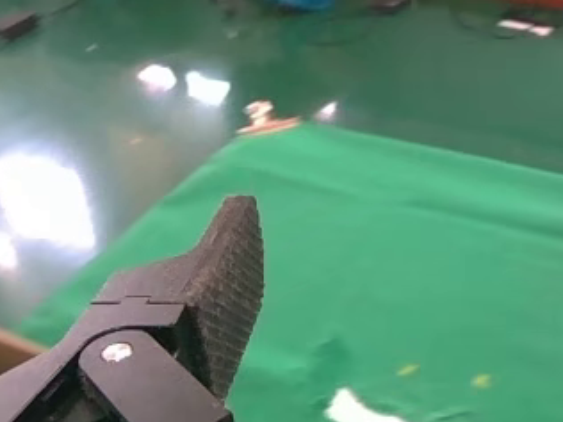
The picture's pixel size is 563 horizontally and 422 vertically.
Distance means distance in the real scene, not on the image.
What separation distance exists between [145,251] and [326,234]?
179mm

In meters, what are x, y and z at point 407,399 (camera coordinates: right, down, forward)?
(0.103, 0.155, 0.634)

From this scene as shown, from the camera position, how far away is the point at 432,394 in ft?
2.084

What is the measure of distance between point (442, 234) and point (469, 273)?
0.221 feet

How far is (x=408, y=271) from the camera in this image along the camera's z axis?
756 mm

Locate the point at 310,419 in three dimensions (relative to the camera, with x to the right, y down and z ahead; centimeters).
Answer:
(2.5, 16.5, 63.1)

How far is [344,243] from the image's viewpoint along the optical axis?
80.0 centimetres

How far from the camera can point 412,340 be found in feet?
2.239

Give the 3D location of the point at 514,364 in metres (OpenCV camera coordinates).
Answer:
(0.198, 0.133, 0.648)

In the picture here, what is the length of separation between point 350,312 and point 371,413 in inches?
4.63

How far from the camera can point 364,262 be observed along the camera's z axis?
77.3 centimetres

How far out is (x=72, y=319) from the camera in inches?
29.66

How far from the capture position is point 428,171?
88.6 cm

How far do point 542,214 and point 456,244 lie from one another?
0.357 ft

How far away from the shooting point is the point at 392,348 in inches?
26.79

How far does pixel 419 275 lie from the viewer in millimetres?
748

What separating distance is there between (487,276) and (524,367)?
119mm

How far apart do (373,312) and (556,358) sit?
172mm
